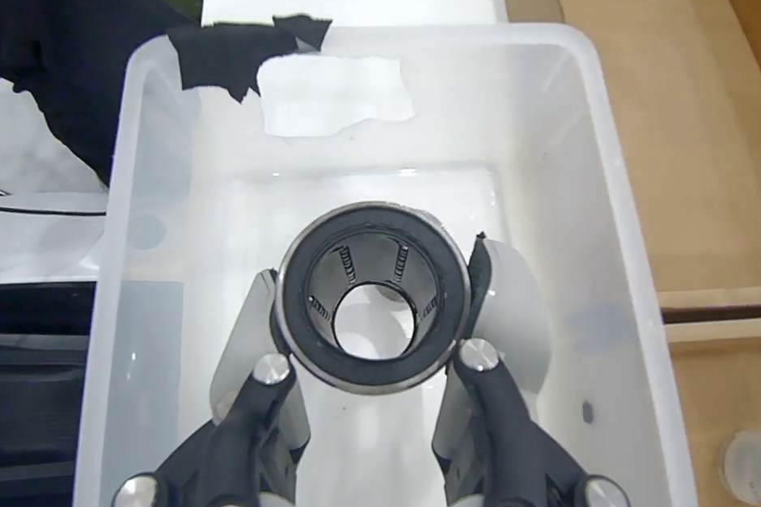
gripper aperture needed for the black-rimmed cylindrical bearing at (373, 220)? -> Around 5.1 centimetres
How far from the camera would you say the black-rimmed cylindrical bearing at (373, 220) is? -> Around 11.1 centimetres
